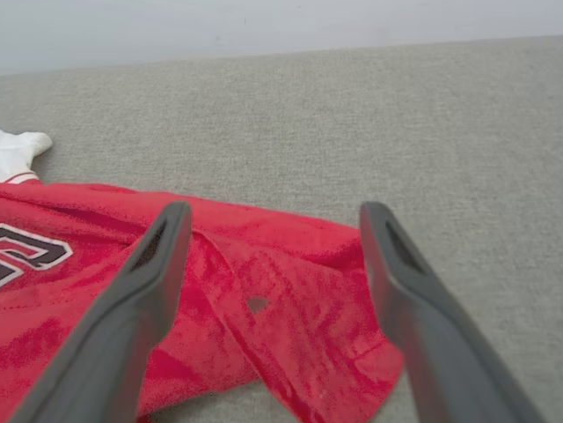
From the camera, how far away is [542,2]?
472 millimetres

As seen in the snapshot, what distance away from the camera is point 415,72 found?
32.0cm

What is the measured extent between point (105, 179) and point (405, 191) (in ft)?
0.58

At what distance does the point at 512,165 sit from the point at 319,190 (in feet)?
0.35

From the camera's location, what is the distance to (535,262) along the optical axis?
0.20 metres

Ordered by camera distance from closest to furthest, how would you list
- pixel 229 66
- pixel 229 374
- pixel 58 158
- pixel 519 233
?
pixel 229 374 < pixel 519 233 < pixel 58 158 < pixel 229 66

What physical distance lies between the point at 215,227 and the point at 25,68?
539 millimetres

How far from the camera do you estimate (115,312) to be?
0.250 feet

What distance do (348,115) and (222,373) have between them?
0.609ft

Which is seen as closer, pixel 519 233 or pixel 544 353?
pixel 544 353

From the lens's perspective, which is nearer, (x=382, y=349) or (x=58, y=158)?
(x=382, y=349)

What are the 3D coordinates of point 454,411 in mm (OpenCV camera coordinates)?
(25, 29, 64)

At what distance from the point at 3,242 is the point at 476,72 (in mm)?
320

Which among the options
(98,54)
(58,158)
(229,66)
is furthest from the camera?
(98,54)

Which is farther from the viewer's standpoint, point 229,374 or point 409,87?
point 409,87

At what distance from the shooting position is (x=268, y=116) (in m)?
0.29

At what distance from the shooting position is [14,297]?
0.567 ft

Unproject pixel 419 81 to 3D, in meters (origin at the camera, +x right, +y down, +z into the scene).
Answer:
(0.100, -0.094, 0.308)

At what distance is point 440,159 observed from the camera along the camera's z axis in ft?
0.80

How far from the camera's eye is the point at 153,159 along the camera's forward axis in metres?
0.27

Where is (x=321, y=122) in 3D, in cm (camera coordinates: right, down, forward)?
(2.6, -5.9, 28.0)

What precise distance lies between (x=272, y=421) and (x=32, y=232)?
0.15 metres

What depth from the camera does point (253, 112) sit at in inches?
11.64
